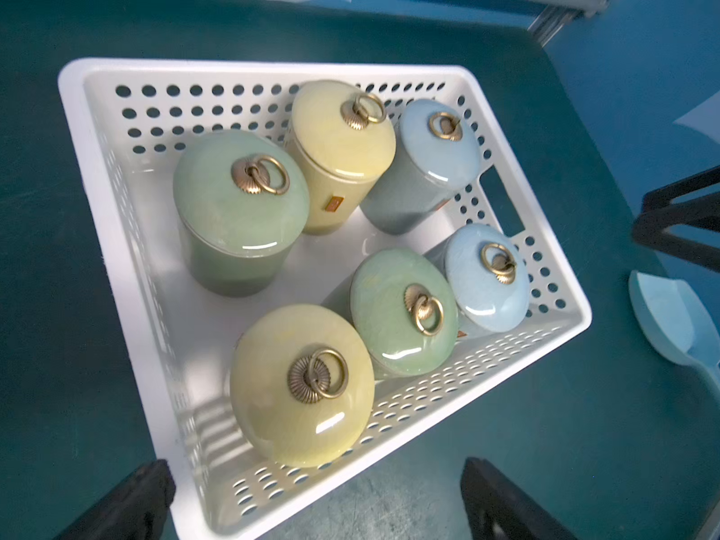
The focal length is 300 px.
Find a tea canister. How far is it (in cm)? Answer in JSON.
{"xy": [241, 194], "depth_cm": 17.0}
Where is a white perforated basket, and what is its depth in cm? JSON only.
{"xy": [139, 107], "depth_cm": 19.9}
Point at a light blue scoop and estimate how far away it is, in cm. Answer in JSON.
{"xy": [673, 317], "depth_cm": 43.4}
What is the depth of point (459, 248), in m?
0.215
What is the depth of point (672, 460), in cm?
36.9
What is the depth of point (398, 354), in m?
0.176
